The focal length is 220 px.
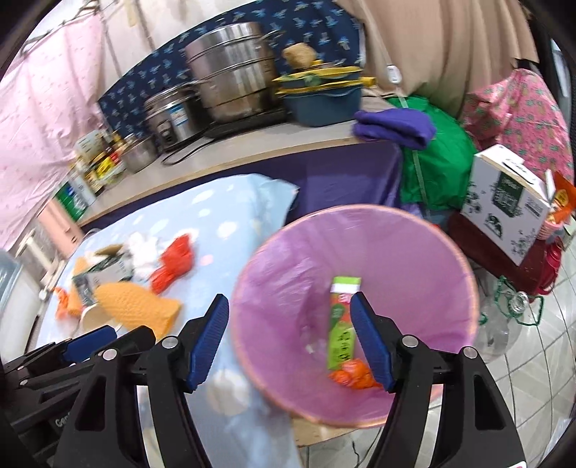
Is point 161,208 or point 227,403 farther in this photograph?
point 161,208

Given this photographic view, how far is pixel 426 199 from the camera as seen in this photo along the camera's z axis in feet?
1.965

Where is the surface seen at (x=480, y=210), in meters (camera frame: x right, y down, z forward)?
(0.572, -0.094, 0.482)

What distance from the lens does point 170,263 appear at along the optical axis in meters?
0.272

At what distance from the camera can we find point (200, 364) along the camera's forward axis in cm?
7.2

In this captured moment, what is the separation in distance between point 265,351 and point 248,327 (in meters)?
0.033

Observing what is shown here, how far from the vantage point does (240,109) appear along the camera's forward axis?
59.6cm

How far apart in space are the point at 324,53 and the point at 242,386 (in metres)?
0.996

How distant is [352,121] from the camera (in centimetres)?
50.4

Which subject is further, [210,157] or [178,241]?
[210,157]

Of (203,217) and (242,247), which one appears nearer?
(242,247)

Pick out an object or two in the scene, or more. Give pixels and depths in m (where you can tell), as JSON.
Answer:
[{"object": "orange scrap", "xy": [354, 376], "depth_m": 0.283}, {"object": "green bag", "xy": [432, 172], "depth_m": 0.527}, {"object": "pink-lined bin", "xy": [377, 252], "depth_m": 0.292}, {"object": "green juice carton", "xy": [342, 324], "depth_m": 0.329}, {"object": "printed cardboard box", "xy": [503, 208]}, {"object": "empty plastic bottle", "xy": [500, 327]}]

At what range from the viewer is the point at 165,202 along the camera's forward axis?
0.484 metres

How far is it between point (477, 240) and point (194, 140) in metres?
1.075

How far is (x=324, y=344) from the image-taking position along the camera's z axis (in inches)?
13.64

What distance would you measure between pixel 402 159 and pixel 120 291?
0.694 metres

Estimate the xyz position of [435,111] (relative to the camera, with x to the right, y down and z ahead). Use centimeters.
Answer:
(58.9, -52.7, 63.9)

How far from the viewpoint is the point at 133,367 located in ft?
0.202
